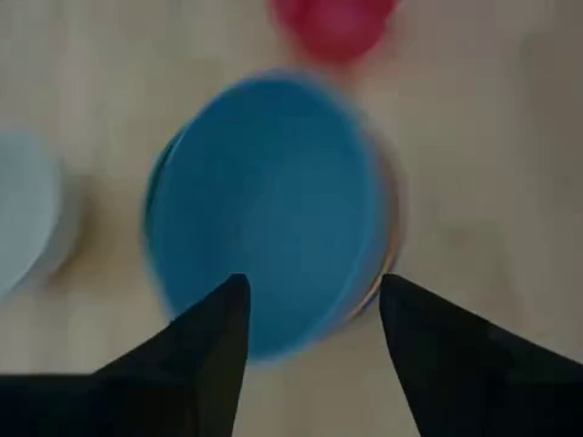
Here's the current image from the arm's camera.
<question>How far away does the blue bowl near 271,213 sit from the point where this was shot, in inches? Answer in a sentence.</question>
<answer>The camera is 9.5 inches from the blue bowl near 271,213.</answer>
